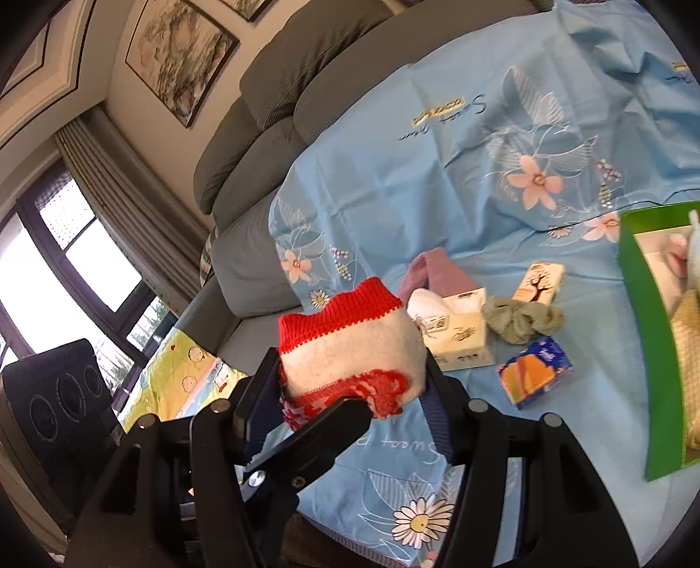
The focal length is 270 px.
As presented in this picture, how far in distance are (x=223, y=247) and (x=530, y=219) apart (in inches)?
38.89

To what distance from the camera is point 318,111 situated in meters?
0.579

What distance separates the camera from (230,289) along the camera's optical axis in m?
0.960

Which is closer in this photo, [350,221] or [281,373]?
[281,373]

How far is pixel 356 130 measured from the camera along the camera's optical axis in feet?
1.479

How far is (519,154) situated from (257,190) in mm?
781

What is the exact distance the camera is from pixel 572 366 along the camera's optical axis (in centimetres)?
18.4

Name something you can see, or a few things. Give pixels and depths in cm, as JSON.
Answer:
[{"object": "small printed card box", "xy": [540, 282], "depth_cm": 27.5}, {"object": "pink cloth", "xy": [438, 273], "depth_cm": 39.9}, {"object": "olive sock", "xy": [521, 319], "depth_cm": 23.3}, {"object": "tissue box", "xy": [455, 332], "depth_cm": 28.3}, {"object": "rolled red-and-white sock", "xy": [350, 345], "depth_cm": 9.0}, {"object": "blue-orange tissue pack", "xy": [536, 372], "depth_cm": 20.5}]

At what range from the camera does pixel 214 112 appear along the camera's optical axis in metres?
0.938

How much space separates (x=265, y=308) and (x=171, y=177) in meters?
1.310

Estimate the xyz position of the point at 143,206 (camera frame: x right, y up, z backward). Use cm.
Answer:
(-130.2, 49.2, -125.3)

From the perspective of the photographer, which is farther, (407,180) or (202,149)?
(202,149)

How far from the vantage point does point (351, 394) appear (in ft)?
0.278

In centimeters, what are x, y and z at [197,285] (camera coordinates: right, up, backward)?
(-92.8, -0.4, -142.2)

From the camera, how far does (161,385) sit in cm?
84.6

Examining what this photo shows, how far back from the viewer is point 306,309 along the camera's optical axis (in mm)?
715

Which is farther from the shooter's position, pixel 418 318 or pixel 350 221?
pixel 350 221

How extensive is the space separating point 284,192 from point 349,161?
219 millimetres
